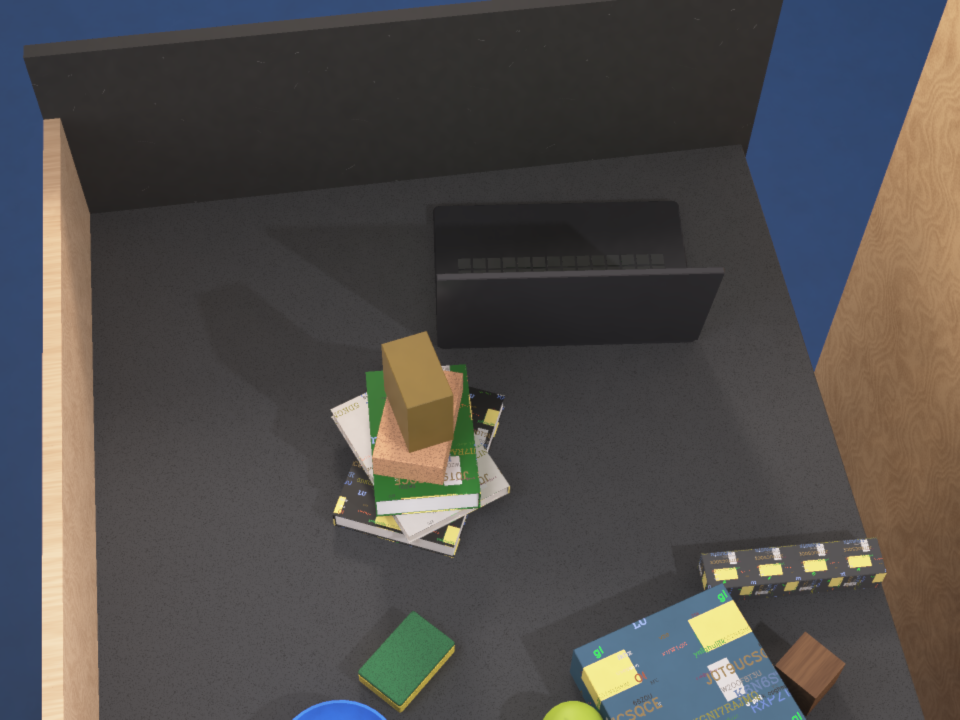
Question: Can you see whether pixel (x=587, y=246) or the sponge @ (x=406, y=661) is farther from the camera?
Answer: Pixel (x=587, y=246).

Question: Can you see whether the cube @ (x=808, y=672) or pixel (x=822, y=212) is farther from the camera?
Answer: Pixel (x=822, y=212).

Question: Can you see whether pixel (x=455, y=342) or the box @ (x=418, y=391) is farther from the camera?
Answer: Pixel (x=455, y=342).

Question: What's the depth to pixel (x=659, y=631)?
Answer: 1.66 meters.

